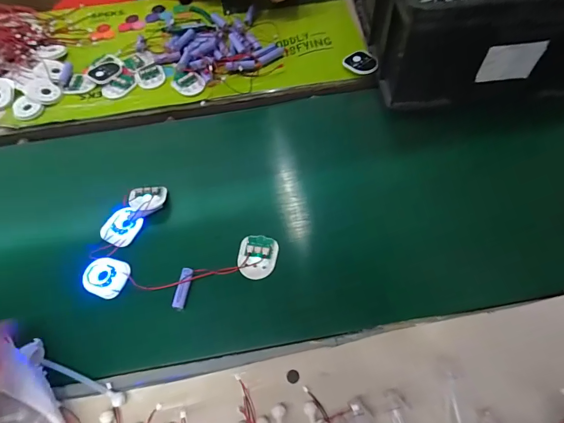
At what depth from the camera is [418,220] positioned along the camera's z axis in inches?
31.64

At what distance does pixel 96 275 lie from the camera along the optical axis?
467mm

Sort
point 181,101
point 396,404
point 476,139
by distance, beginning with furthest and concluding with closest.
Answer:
1. point 476,139
2. point 181,101
3. point 396,404

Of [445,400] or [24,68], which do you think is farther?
[24,68]

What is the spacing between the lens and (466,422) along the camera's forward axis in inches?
14.09

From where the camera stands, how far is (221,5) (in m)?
0.75

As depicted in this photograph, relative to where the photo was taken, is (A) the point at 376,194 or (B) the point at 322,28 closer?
(B) the point at 322,28

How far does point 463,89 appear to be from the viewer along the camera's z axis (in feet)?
1.87

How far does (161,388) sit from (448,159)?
649mm

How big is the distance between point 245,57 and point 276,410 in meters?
0.56

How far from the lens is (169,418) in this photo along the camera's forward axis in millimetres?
374

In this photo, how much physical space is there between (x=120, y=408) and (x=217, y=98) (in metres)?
0.46

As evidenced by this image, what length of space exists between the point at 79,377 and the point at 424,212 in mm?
697

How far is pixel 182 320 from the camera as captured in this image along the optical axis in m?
0.65

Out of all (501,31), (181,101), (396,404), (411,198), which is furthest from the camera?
(411,198)

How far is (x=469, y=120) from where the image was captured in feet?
2.11

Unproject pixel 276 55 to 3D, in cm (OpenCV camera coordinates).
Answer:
(-1.0, -28.7, 65.7)

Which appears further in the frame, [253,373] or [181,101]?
[181,101]

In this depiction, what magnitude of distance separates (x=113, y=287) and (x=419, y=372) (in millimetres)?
377

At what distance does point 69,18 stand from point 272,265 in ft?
2.34

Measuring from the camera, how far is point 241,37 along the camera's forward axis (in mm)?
686

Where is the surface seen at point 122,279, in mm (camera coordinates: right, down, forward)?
(-207, 88, 464)

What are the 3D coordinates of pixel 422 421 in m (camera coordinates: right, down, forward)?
(0.143, 0.215, 0.365)
